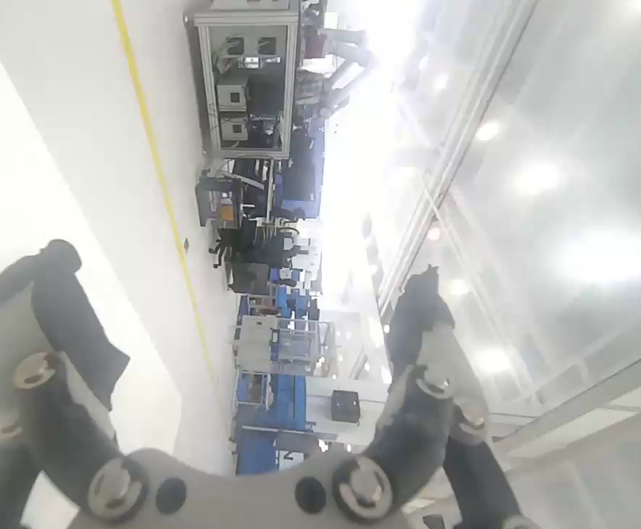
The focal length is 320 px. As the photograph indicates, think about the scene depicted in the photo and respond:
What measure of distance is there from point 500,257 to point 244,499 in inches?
226.74

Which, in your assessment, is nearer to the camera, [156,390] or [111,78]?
[156,390]

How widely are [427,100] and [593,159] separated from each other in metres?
3.26

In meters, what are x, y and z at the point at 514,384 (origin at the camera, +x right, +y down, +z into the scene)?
(2.508, 1.640, 5.148)

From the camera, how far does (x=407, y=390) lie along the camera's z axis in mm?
91

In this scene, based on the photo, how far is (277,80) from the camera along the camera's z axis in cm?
296.1

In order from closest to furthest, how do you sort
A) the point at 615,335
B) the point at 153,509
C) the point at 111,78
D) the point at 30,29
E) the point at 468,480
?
1. the point at 153,509
2. the point at 468,480
3. the point at 30,29
4. the point at 111,78
5. the point at 615,335

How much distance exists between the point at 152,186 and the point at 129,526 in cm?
230.9

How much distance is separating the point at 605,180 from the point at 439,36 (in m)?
3.97

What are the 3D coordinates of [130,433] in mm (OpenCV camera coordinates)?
(-351, 311, 529)

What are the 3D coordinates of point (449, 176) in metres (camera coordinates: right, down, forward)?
(2.077, -1.514, 6.262)

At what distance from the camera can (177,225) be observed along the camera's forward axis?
100.31 inches

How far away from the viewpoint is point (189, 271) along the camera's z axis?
9.757 ft

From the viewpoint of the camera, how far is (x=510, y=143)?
16.882 feet

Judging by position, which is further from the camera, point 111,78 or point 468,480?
point 111,78

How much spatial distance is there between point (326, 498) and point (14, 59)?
5.014 feet

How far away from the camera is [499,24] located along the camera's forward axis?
519.4 cm

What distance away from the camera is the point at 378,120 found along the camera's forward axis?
6.46 meters

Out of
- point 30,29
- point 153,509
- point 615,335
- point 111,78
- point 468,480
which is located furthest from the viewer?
point 615,335

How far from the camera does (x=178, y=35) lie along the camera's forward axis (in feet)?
7.42

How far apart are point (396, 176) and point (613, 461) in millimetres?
4817

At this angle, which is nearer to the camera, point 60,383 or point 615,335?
point 60,383

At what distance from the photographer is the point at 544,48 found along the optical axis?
4.77 m
